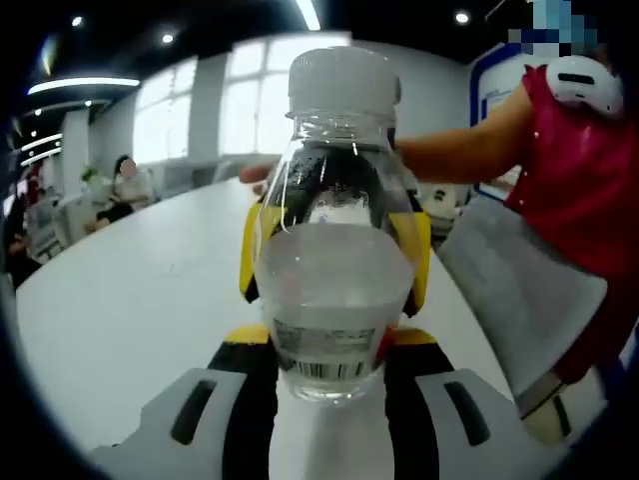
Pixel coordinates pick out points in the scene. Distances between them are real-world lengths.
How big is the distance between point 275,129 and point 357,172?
2778 mm

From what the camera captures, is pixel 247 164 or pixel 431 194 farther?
pixel 247 164

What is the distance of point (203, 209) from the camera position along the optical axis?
29.07 inches

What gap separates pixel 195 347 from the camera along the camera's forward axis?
20.5 centimetres

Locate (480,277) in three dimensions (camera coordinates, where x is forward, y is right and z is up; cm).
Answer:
(34.5, 31.2, -8.8)

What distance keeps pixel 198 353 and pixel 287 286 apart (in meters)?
0.24

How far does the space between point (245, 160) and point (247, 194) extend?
1.90 m

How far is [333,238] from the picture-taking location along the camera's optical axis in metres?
0.06

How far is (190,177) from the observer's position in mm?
2141

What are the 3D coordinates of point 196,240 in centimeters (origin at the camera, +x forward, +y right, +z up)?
(48.7, -35.1, -1.6)

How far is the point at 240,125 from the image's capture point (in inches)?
95.08

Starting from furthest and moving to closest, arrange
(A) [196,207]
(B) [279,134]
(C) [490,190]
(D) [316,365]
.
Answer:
(B) [279,134], (C) [490,190], (A) [196,207], (D) [316,365]

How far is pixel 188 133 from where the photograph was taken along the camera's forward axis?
245.6cm

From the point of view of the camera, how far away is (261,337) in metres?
0.09

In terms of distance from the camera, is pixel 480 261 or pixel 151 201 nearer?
pixel 480 261

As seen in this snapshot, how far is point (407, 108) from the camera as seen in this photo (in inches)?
81.55

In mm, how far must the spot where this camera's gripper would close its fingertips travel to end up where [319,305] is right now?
70

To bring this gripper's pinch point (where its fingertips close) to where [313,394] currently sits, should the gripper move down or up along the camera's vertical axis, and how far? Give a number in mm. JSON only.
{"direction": "down", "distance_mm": 30}

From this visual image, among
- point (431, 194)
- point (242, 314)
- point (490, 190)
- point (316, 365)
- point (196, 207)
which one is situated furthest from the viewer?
point (431, 194)

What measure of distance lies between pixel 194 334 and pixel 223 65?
3427 millimetres

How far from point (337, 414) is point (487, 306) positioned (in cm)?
32.0

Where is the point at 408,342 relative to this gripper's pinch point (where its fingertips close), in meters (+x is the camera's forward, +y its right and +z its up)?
(-0.041, 0.040, 0.001)

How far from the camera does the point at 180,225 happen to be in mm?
575

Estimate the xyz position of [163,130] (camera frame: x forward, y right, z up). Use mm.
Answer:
(2436, -2780, 1750)

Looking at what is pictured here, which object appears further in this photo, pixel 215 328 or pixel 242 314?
pixel 242 314

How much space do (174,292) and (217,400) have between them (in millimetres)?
346

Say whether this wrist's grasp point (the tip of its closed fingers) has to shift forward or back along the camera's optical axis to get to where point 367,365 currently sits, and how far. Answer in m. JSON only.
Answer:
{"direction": "back", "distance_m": 0.048}
